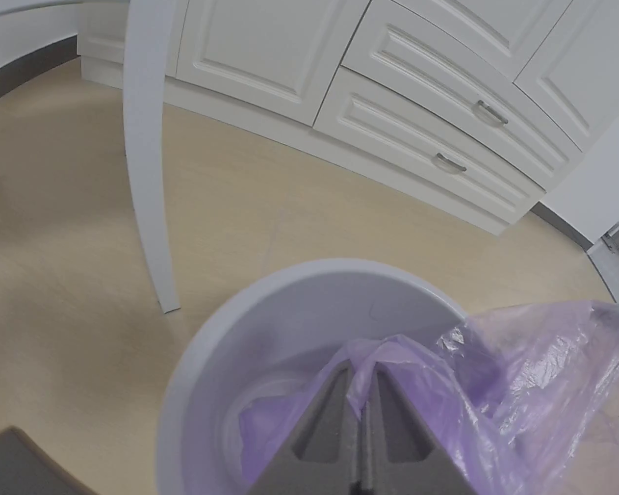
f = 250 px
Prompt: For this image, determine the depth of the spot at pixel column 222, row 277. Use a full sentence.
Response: Looking through the camera, the spot at pixel column 222, row 277 is about 15.7 inches away.

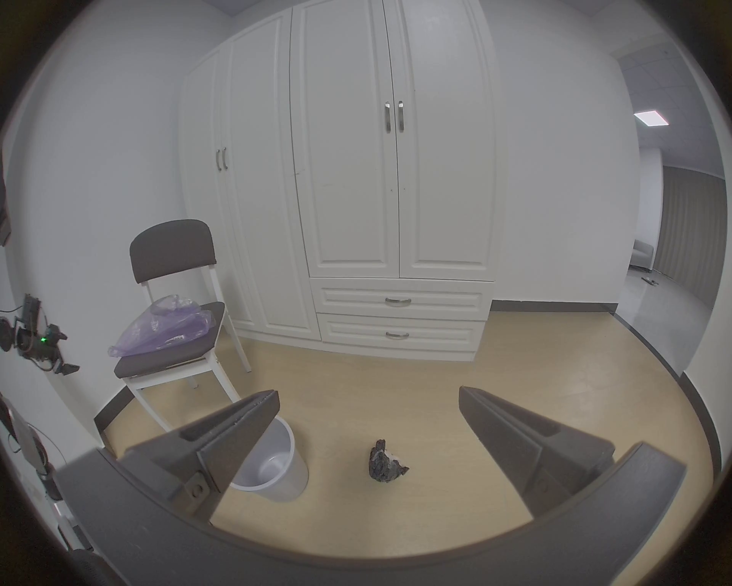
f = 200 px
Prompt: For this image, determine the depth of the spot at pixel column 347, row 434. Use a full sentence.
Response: Looking through the camera, the spot at pixel column 347, row 434 is about 25.1 inches away.

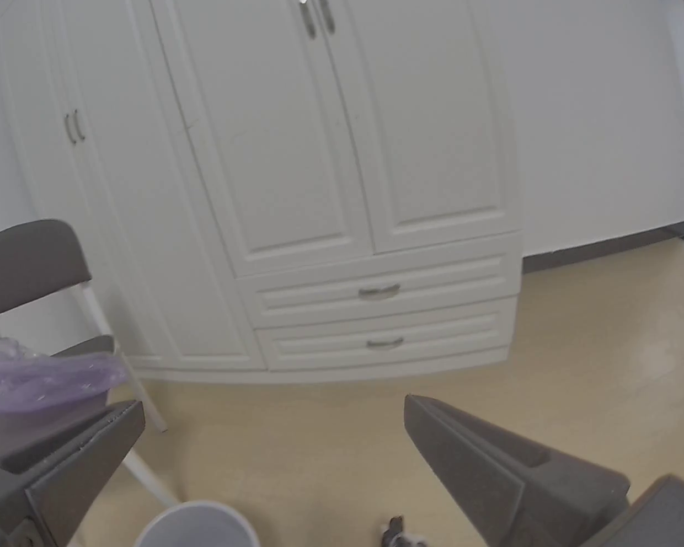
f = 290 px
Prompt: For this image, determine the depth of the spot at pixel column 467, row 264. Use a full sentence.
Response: Looking through the camera, the spot at pixel column 467, row 264 is about 29.6 inches away.

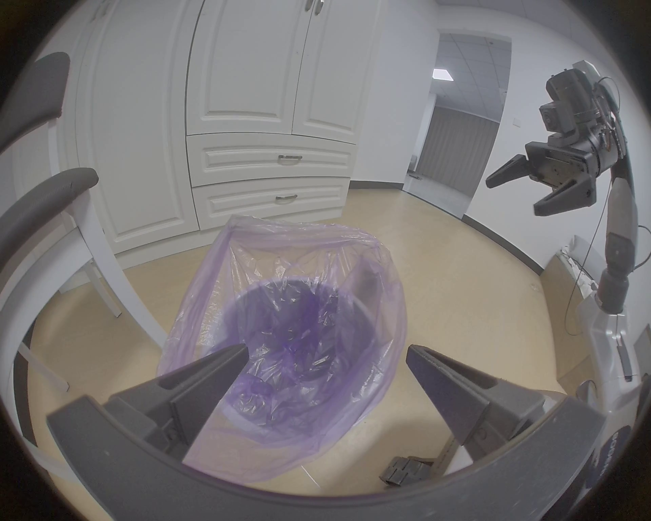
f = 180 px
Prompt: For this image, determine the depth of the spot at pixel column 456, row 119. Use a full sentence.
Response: Looking through the camera, the spot at pixel column 456, row 119 is about 156.8 inches away.

